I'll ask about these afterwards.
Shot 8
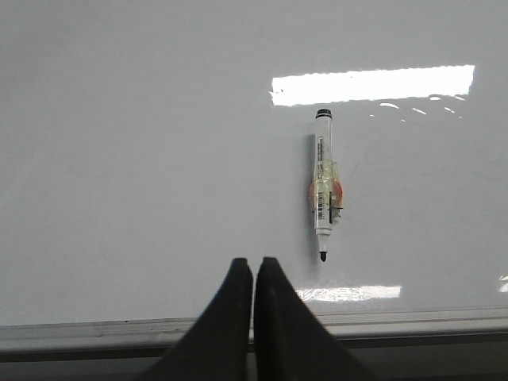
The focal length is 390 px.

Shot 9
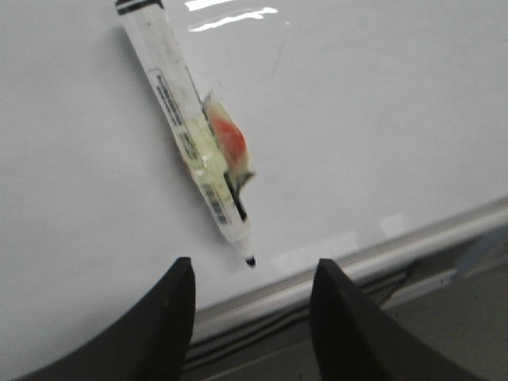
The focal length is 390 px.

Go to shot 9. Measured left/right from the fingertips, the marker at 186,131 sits 2.5 cm left.
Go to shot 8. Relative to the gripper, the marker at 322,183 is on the right.
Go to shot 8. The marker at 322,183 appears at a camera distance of 33.7 cm.
